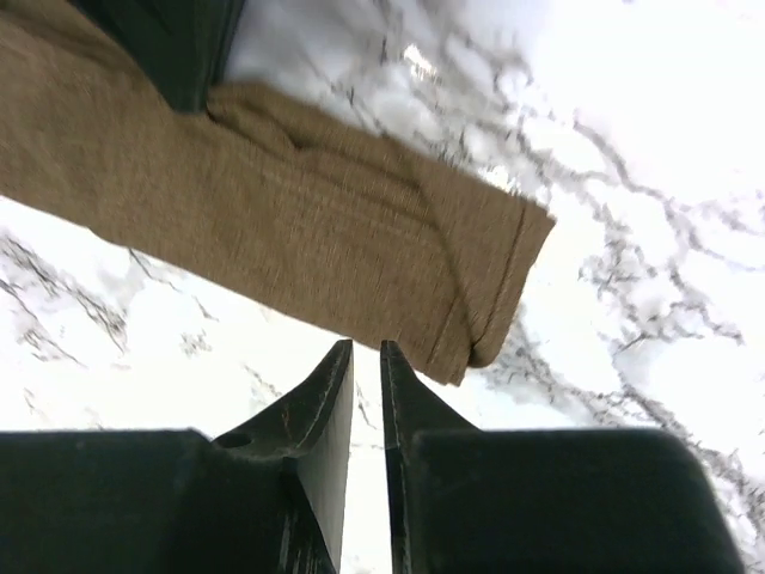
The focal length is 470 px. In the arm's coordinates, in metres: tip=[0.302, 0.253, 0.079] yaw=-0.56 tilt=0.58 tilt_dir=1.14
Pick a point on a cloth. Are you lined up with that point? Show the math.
Cloth: pixel (308, 214)
Where the gripper would land: (384, 291)
Gap right in the image ≈ -0.032 m
Gap up in the image ≈ 0.034 m
Image right, in the arm's axes = (cos(yaw), sin(yaw)) = (cos(-0.56), sin(-0.56)) = (0.847, -0.531)
Image up, in the arm's axes = (-sin(yaw), cos(yaw)) = (0.531, 0.847)
Move = gap right × image right + gap up × image up = -0.032 × (0.847, -0.531) + 0.034 × (0.531, 0.847) = (-0.009, 0.046) m
Goal = tip + move = (0.302, 0.253) + (-0.009, 0.046) = (0.293, 0.299) m
Distance to move = √((-0.009)² + 0.046²) = 0.047 m
Lined up (within 0.02 m)? 0.047 ≥ 0.02, so no
